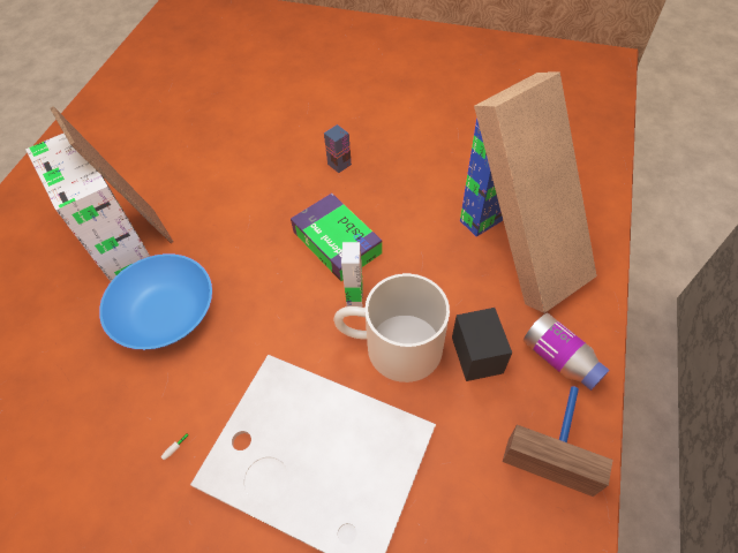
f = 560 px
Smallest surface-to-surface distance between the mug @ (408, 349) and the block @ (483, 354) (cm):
1.3 centimetres
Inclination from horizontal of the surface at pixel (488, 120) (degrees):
90 degrees
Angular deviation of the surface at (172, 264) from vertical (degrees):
34 degrees
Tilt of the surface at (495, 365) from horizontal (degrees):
90 degrees
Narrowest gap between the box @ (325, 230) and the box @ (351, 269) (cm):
1.3 centimetres
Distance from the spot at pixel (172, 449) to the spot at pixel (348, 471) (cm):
18.9 centimetres
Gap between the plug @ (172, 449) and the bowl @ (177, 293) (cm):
10.1 centimetres
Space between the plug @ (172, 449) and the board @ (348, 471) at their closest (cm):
3.3 centimetres
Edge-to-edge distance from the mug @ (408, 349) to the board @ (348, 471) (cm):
3.1 centimetres
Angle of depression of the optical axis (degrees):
56 degrees
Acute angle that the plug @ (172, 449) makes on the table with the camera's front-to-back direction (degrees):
44 degrees
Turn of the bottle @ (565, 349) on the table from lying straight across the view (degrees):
48 degrees
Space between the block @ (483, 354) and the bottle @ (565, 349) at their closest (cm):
2.9 centimetres
